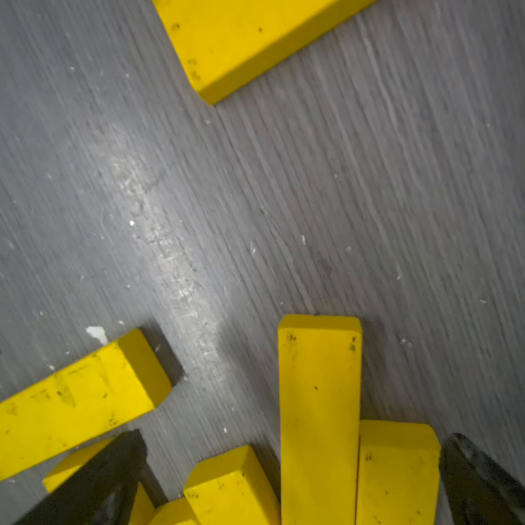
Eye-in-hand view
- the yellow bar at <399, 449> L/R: right
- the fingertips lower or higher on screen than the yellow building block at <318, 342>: lower
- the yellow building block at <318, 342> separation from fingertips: 1.2 inches
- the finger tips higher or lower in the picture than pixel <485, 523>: higher
